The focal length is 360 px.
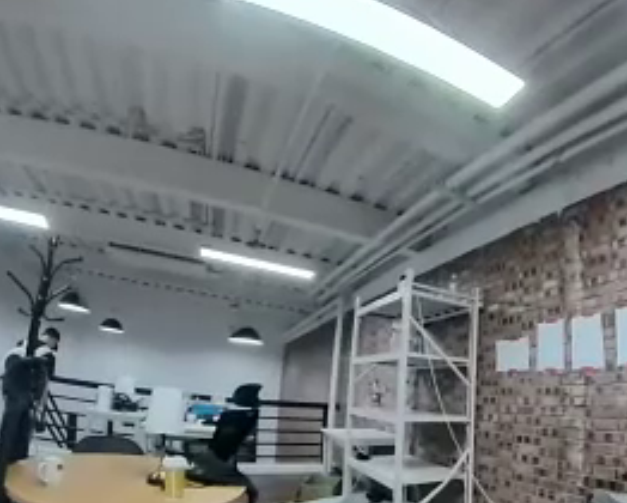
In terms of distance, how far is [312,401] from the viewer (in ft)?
16.646

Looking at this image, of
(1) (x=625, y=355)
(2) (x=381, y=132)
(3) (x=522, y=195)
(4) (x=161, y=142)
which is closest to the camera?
(1) (x=625, y=355)

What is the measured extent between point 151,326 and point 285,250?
6.979 ft

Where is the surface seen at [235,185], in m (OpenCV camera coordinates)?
(-0.687, -0.574, 3.452)

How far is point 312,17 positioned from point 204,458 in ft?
5.906

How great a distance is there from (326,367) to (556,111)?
459.3 cm

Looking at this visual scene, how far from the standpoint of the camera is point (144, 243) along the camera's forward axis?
211.49 inches

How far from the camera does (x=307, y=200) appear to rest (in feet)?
11.741

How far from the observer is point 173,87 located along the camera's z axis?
2.674m

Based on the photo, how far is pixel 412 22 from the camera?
1172 millimetres

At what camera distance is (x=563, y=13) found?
4.513 feet

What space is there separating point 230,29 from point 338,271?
298.5 centimetres

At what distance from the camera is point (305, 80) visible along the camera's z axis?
201.5cm

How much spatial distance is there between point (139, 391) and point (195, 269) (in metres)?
1.761

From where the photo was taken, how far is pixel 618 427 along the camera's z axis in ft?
3.639

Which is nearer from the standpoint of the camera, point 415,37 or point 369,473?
point 415,37

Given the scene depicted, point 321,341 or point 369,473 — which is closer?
point 369,473

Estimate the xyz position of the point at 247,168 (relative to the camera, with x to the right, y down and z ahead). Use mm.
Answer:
(-599, -733, 3509)

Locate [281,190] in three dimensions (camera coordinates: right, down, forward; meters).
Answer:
(-0.299, -0.551, 3.540)

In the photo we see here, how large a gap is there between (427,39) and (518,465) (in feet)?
7.305

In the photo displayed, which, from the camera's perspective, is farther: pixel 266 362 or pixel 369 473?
pixel 266 362

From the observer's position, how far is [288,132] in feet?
9.635

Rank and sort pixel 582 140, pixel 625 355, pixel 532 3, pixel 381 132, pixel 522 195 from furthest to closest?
1. pixel 381 132
2. pixel 522 195
3. pixel 582 140
4. pixel 532 3
5. pixel 625 355
